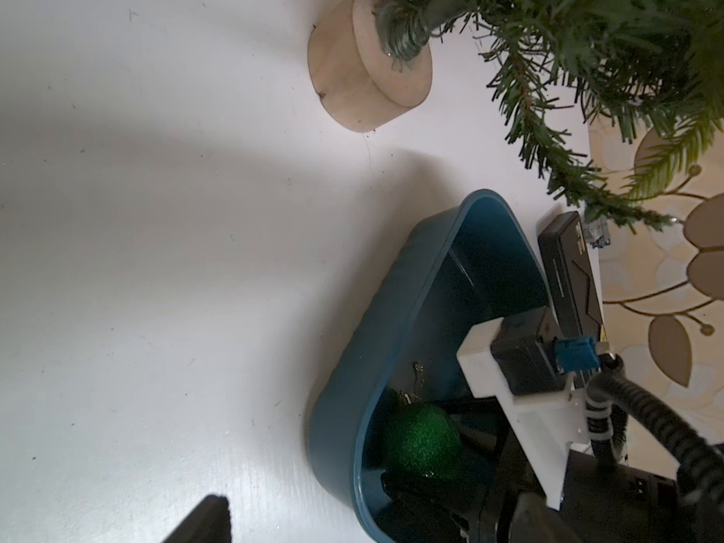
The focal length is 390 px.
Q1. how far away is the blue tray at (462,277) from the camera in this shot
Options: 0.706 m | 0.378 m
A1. 0.378 m

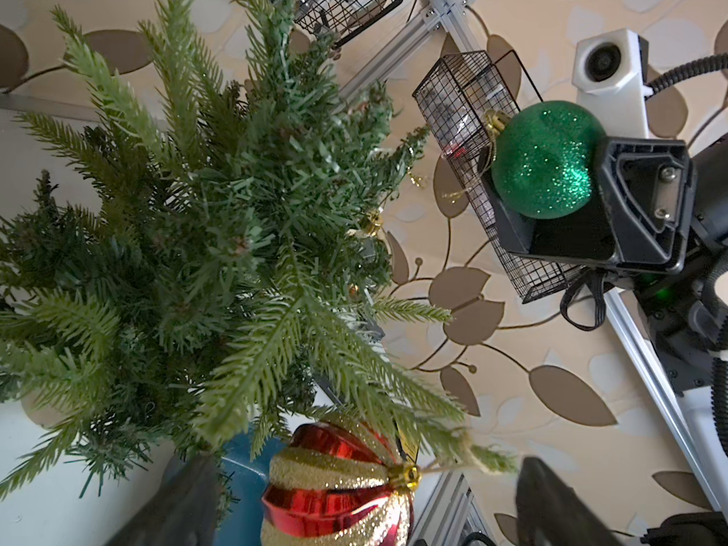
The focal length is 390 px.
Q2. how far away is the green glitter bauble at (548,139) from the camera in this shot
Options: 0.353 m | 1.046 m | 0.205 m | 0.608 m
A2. 0.205 m

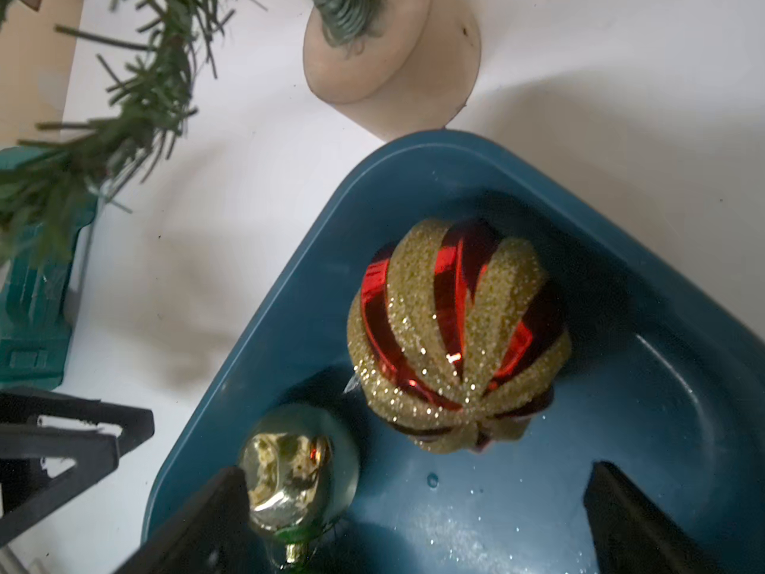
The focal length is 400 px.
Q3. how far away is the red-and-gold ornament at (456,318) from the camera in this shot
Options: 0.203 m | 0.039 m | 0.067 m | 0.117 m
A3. 0.117 m

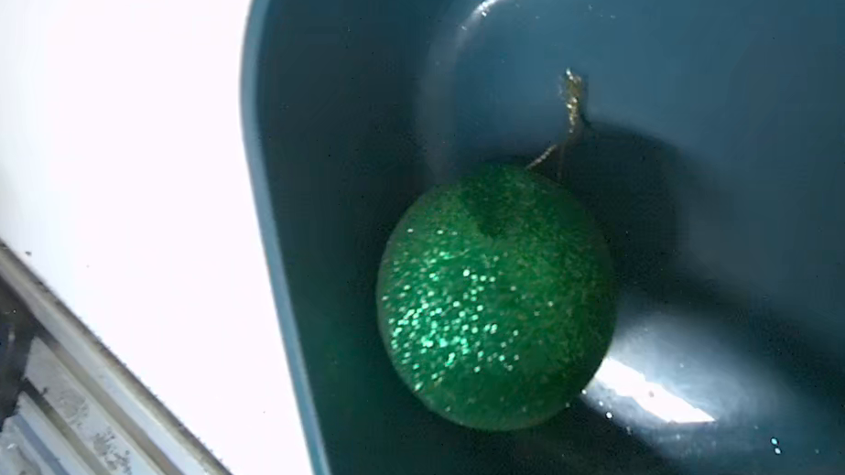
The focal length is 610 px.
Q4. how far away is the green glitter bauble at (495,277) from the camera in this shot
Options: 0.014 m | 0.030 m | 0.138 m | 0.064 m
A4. 0.138 m

